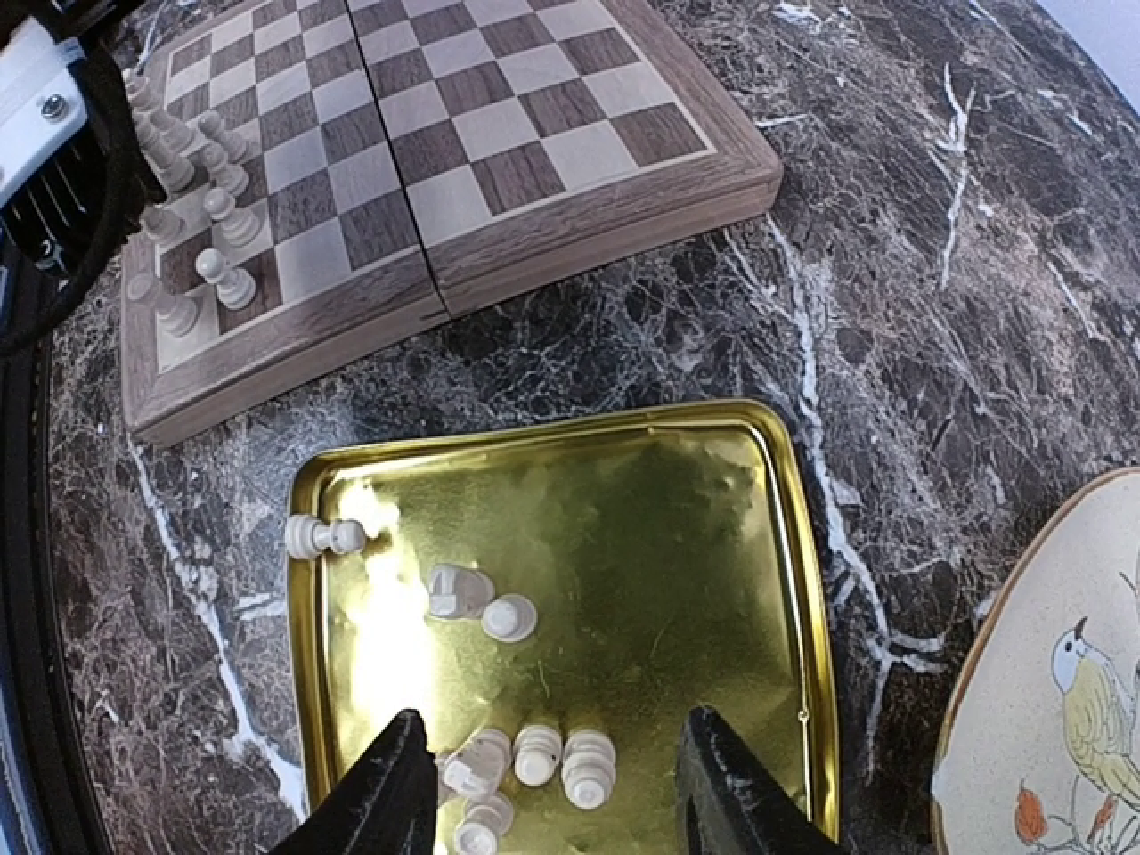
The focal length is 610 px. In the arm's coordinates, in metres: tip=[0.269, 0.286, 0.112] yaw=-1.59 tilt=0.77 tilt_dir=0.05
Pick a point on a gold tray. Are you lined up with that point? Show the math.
Gold tray: pixel (651, 529)
Going straight down, the gripper lands at: (577, 685)
Offset right in the image ≈ 0.025 m
Offset up in the image ≈ 0.050 m
Image right, in the arm's axes = (cos(yaw), sin(yaw)) = (cos(-1.59), sin(-1.59)) = (-0.019, -1.000)
Image up, in the arm's axes = (-sin(yaw), cos(yaw)) = (1.000, -0.019)
Move = offset right × image right + offset up × image up = 0.025 × (-0.019, -1.000) + 0.050 × (1.000, -0.019) = (0.050, -0.026) m
Goal = tip + move = (0.269, 0.286) + (0.050, -0.026) = (0.319, 0.260) m
Length of the move = √(0.050² + (-0.026)²) = 0.056 m
Lined up (within 0.02 m)? 0.056 ≥ 0.02, so no
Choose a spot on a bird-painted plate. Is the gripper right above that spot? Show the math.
Bird-painted plate: pixel (1035, 770)
Going straight down, the gripper lands at: (577, 685)
Offset right in the image ≈ 0.170 m
Offset up in the image ≈ -0.052 m
Image right, in the arm's axes = (cos(yaw), sin(yaw)) = (cos(-1.59), sin(-1.59)) = (-0.019, -1.000)
Image up, in the arm's axes = (-sin(yaw), cos(yaw)) = (1.000, -0.019)
Move = offset right × image right + offset up × image up = 0.170 × (-0.019, -1.000) + (-0.052) × (1.000, -0.019) = (-0.055, -0.169) m
Goal = tip + move = (0.269, 0.286) + (-0.055, -0.169) = (0.214, 0.117) m
Length of the move = √((-0.055)² + (-0.169)²) = 0.178 m
Lined up (within 0.02 m)? 0.178 ≥ 0.02, so no
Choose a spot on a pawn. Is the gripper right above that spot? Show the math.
Pawn: pixel (236, 285)
Going straight down, the gripper lands at: (577, 685)
Offset right in the image ≈ -0.128 m
Offset up in the image ≈ 0.138 m
Image right, in the arm's axes = (cos(yaw), sin(yaw)) = (cos(-1.59), sin(-1.59)) = (-0.019, -1.000)
Image up, in the arm's axes = (-sin(yaw), cos(yaw)) = (1.000, -0.019)
Move = offset right × image right + offset up × image up = -0.128 × (-0.019, -1.000) + 0.138 × (1.000, -0.019) = (0.140, 0.125) m
Goal = tip + move = (0.269, 0.286) + (0.140, 0.125) = (0.409, 0.411) m
Length of the move = √(0.140² + 0.125²) = 0.188 m
Lined up (within 0.02 m)? 0.188 ≥ 0.02, so no
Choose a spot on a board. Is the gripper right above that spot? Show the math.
Board: pixel (456, 155)
Going straight down, the gripper lands at: (577, 685)
Offset right in the image ≈ -0.045 m
Offset up in the image ≈ 0.196 m
Image right, in the arm's axes = (cos(yaw), sin(yaw)) = (cos(-1.59), sin(-1.59)) = (-0.019, -1.000)
Image up, in the arm's axes = (-sin(yaw), cos(yaw)) = (1.000, -0.019)
Move = offset right × image right + offset up × image up = -0.045 × (-0.019, -1.000) + 0.196 × (1.000, -0.019) = (0.197, 0.041) m
Goal = tip + move = (0.269, 0.286) + (0.197, 0.041) = (0.466, 0.327) m
Length of the move = √(0.197² + 0.041²) = 0.201 m
Lined up (within 0.02 m)? 0.201 ≥ 0.02, so no
